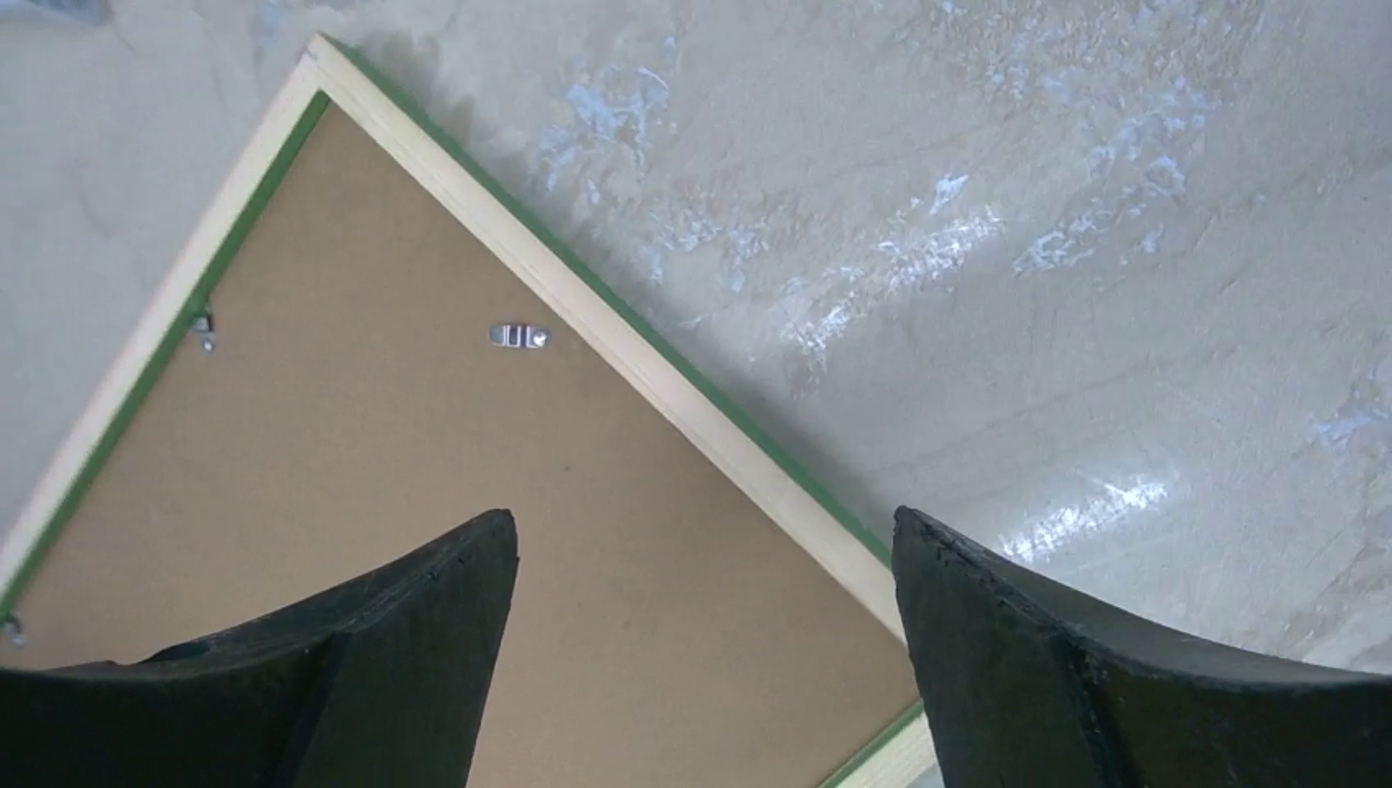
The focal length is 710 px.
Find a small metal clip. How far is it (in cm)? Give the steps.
Position in the image: (509, 335)
Opposite edges: (489, 336), (549, 336)
Size in the image = 549 − 489 = 60 px
Real size ≈ 2.4 cm
Depth = focal length × real size ÷ size in the image = 710 × 2.4 ÷ 60 = 28.4 cm
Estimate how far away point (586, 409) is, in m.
0.27
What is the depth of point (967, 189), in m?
0.23
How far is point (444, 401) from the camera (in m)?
0.28
